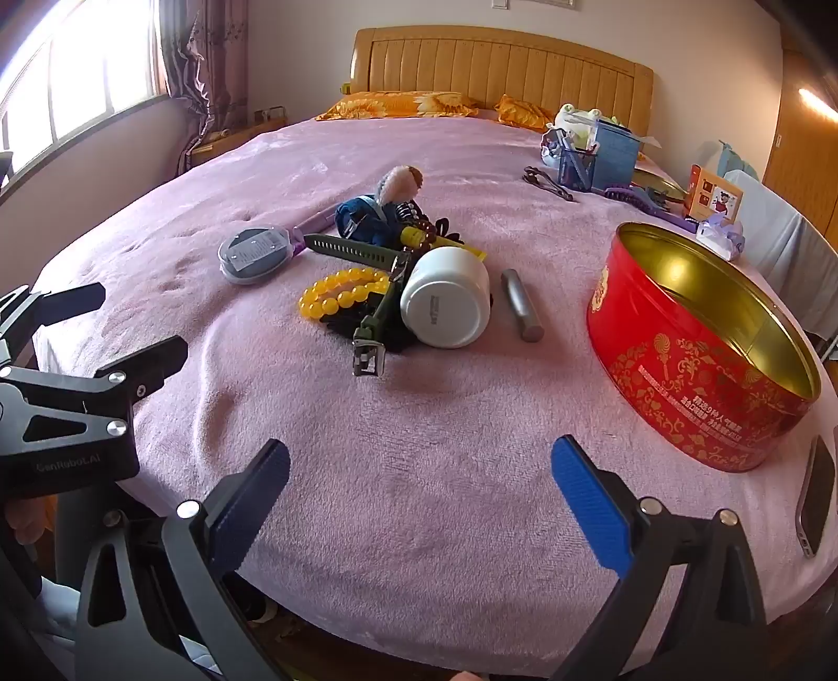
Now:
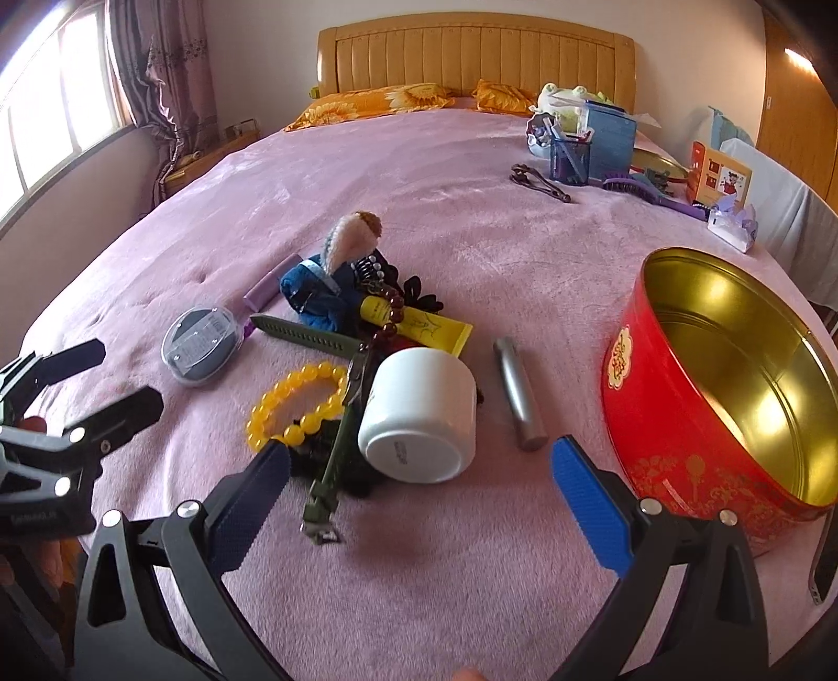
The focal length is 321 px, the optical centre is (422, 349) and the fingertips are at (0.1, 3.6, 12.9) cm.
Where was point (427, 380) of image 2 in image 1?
[458, 260]
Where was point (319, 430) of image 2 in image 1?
[366, 299]
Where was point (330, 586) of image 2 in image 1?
[361, 414]
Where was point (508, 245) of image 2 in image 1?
[517, 220]
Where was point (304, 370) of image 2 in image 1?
[350, 271]
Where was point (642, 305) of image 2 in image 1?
[620, 251]
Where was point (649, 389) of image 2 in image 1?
[621, 296]
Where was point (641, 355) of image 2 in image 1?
[619, 280]
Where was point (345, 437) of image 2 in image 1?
[390, 298]
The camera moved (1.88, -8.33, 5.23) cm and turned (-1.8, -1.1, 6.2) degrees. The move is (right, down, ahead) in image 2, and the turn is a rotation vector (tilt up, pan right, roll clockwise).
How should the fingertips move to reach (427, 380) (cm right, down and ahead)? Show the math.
Match in image 1: (458, 260)
Lens distortion: small
Without the rotation = (458, 260) rotated by (1.8, 1.1, -6.2) degrees = (454, 245)
Shift in y = 245 - 380 = -135 px
Pixels from centre = 245 - 349 = -104 px
Depth = (focal length · move down - pixels from centre · move ahead) / shift = (321 · (-8.33) - (-104) · 5.23) / (-135) = (-2673.93 - (-543.92)) / (-135) = -2130.01 / (-135) = 15.8 cm
Right of the camera = (x - centre x) · depth / focal length = (427 - 422) · 15.8 / 321 = 0.2 cm
Down from the camera = (y - centre y) · depth / focal length = (380 - 349) · 15.8 / 321 = 1.5 cm
From the fingertips = (right, down, depth) - fingertips = (0.2, 1.5, 15.8) - (0.1, 3.6, 12.9) = (0.1, -2.1, 2.9) cm
Would closing now pinch that exact spot? no
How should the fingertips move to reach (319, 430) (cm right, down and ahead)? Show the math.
Match in image 1: (366, 299)
Lens distortion: small
Without the rotation = (366, 299) rotated by (1.8, 1.1, -6.2) degrees = (366, 295)
Shift in y = 295 - 430 = -135 px
Pixels from centre = 295 - 349 = -54 px
Depth = (focal length · move down - pixels from centre · move ahead) / shift = (321 · (-8.33) - (-54) · 5.23) / (-135) = (-2673.93 - (-282.42)) / (-135) = -2391.51 / (-135) = 17.7 cm
Right of the camera ≈ -6.1 cm
Down from the camera ≈ 4.8 cm
From the fingertips = (right, down, depth) - fingertips = (-6.1, 4.8, 17.7) - (0.1, 3.6, 12.9) = (-6.2, 1.2, 4.8) cm
Would closing now pinch that exact spot? no
